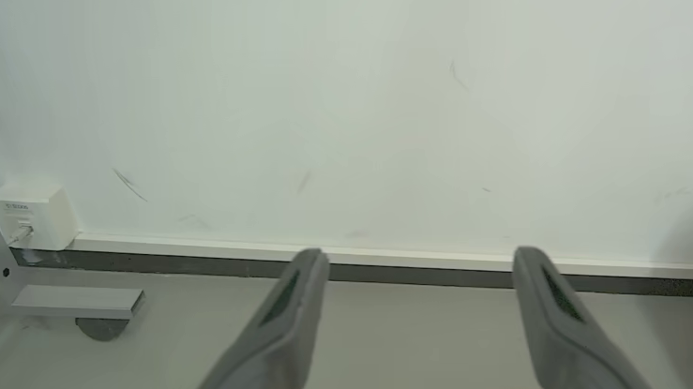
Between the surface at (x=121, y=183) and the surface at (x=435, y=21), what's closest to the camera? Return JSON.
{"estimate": "surface at (x=435, y=21)"}
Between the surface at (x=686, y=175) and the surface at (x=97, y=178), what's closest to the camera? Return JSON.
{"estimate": "surface at (x=686, y=175)"}
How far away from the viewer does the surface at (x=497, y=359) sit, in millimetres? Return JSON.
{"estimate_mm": 654}
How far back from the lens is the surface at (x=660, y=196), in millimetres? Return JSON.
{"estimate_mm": 662}
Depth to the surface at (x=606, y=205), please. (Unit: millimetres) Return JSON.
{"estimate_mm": 682}
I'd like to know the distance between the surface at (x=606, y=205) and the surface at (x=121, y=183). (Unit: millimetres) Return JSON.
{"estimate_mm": 757}
